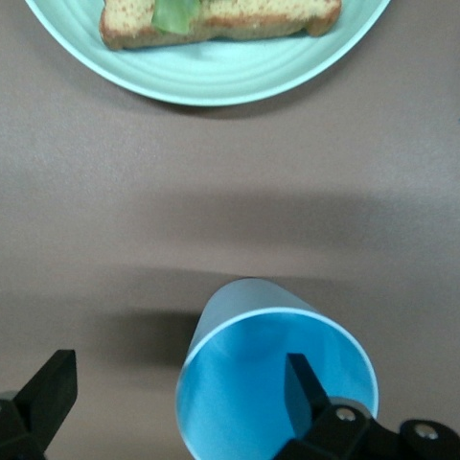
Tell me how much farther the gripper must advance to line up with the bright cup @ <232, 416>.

1.1 centimetres along the approach axis.

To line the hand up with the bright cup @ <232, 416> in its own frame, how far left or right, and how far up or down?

Move 2.4 centimetres to the right and 2.6 centimetres down.

